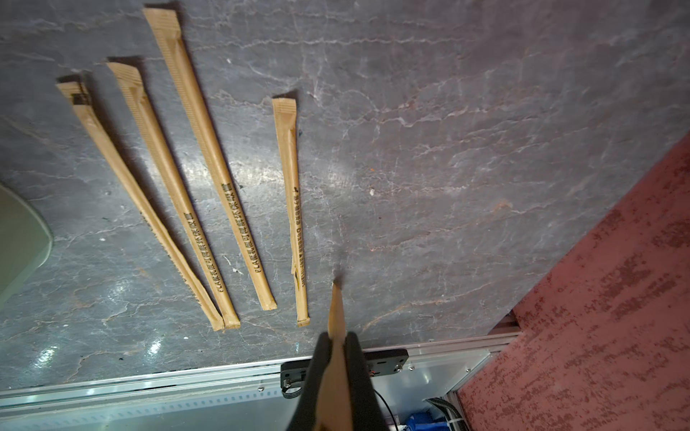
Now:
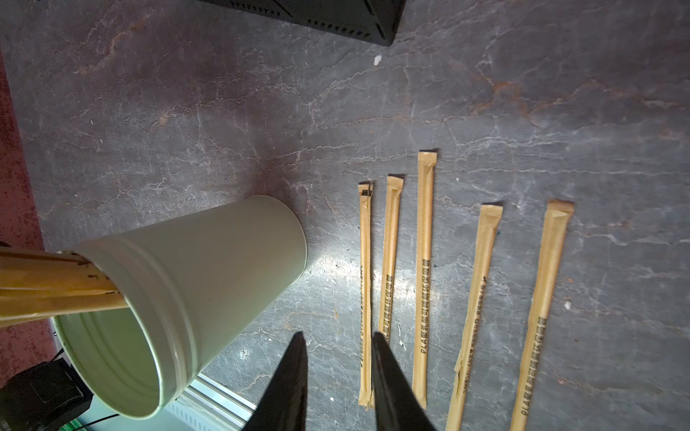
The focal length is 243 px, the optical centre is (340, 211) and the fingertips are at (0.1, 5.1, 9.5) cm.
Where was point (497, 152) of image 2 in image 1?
[272, 11]
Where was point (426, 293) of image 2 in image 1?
[240, 220]
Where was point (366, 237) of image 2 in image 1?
[124, 173]
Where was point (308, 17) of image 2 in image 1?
out of view
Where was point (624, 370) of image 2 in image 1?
[410, 227]
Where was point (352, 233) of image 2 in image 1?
[102, 169]
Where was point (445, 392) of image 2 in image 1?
[290, 290]
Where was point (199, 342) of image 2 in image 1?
out of view
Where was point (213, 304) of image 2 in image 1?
out of view
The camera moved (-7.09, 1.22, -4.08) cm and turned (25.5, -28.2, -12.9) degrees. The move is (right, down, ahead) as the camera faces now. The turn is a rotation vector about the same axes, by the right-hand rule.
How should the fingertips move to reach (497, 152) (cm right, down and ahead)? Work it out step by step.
Match in image 1: (272, 11)
Lens distortion: small
Corrected for the turn = (272, 11) rotated by (-25.5, 28.2, 12.9) degrees = (424, 153)
Parallax in x = 424 − 497 = -73 px
Pixels from centre = 424 − 340 = 84 px
Depth = (focal length × move right − pixels from centre × move ahead) ÷ parallax = (243 × (-7.09) − 84 × (-4.08)) ÷ (-73) = (-1722.87 − (-342.72)) ÷ (-73) = -1380.15 ÷ (-73) = 18.9 cm
Right of the camera ≈ 12.2 cm
Down from the camera ≈ -4.3 cm
From the fingertips = (right, down, depth) − fingertips = (12.2, -4.3, 18.9) − (0.1, 5.1, 9.5) = (12.1, -9.4, 9.4) cm
Between the fingers? no
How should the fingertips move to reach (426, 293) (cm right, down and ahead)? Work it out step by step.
Match in image 1: (240, 220)
Lens distortion: small
Corrected for the turn = (240, 220) rotated by (-25.5, 28.2, 12.9) degrees = (350, 323)
Parallax in x = 350 − 426 = -76 px
Pixels from centre = 350 − 340 = 10 px
Depth = (focal length × move right − pixels from centre × move ahead) ÷ parallax = (243 × (-7.09) − 10 × (-4.08)) ÷ (-76) = (-1722.87 − (-40.8)) ÷ (-76) = -1682.07 ÷ (-76) = 22.1 cm
Right of the camera ≈ 7.9 cm
Down from the camera ≈ 7.0 cm
From the fingertips = (right, down, depth) − fingertips = (7.9, 7.0, 22.1) − (0.1, 5.1, 9.5) = (7.8, 1.9, 12.6) cm
Between the fingers? no
